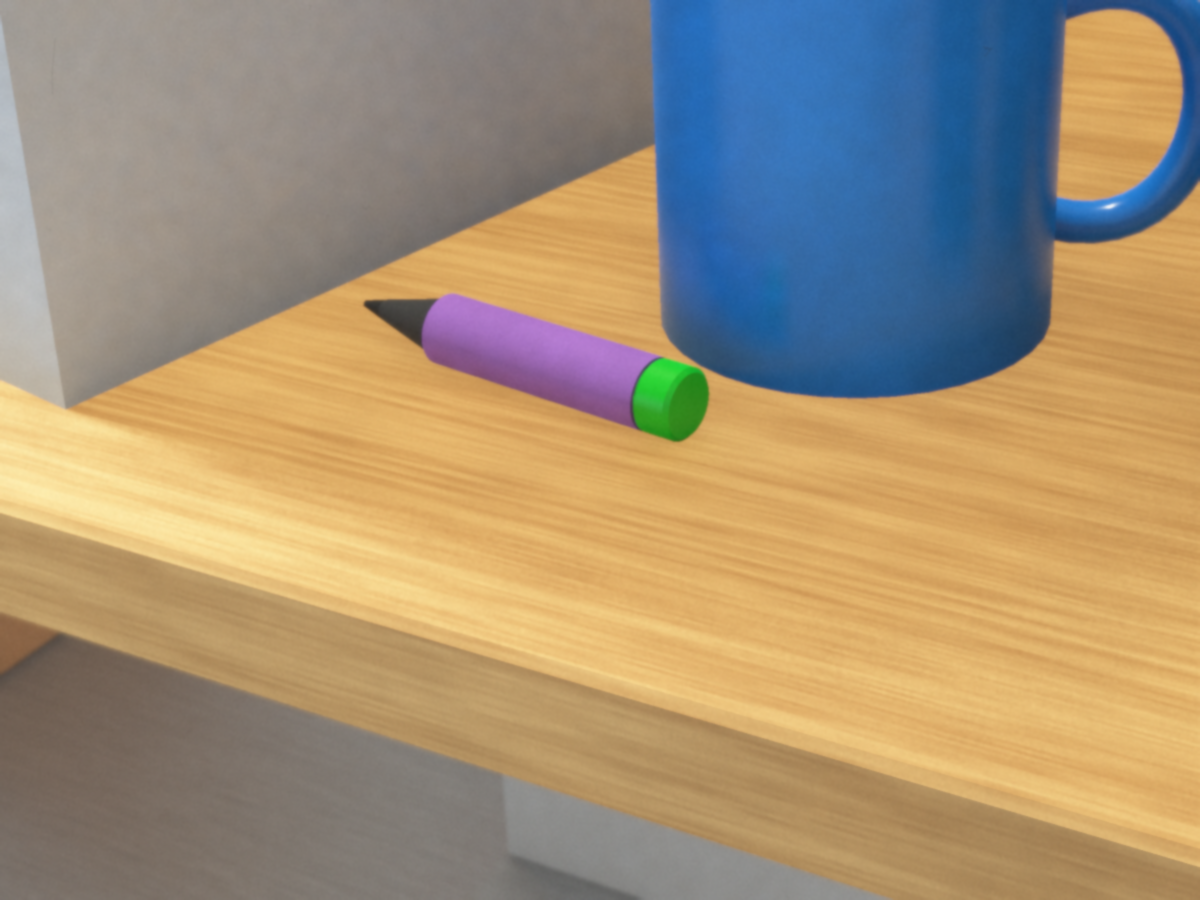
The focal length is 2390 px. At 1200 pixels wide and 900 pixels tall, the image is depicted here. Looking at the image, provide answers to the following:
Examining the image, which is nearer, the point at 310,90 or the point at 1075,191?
the point at 310,90

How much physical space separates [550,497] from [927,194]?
0.337 ft

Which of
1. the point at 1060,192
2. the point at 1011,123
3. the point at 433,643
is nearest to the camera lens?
the point at 433,643

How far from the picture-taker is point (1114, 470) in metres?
0.494

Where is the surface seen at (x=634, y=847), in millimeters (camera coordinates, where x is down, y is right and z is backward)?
(295, 26, -1778)

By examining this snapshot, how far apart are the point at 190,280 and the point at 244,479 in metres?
0.070

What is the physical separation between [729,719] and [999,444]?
0.376ft

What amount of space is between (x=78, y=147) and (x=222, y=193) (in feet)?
0.144

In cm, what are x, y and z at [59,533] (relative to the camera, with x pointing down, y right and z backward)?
(1.7, -11.2, -49.5)

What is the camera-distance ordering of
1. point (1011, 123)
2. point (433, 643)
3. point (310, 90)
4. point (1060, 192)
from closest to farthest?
point (433, 643) < point (1011, 123) < point (310, 90) < point (1060, 192)

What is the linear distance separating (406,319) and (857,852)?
0.613ft

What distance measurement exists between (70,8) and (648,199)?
180 mm

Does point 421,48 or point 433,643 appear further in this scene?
point 421,48

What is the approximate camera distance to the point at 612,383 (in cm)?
51.1

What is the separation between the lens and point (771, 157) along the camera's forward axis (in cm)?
50.7

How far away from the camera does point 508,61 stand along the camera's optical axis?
61.6cm

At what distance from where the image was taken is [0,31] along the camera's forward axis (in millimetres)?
498

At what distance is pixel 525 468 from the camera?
506mm

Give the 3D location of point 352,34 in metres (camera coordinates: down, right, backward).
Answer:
(-0.099, -0.059, -0.572)

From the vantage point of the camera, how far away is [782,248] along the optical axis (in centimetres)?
51.5

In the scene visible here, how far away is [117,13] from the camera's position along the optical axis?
20.40 inches

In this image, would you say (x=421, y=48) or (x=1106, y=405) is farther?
(x=421, y=48)

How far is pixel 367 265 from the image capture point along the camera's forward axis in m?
0.598
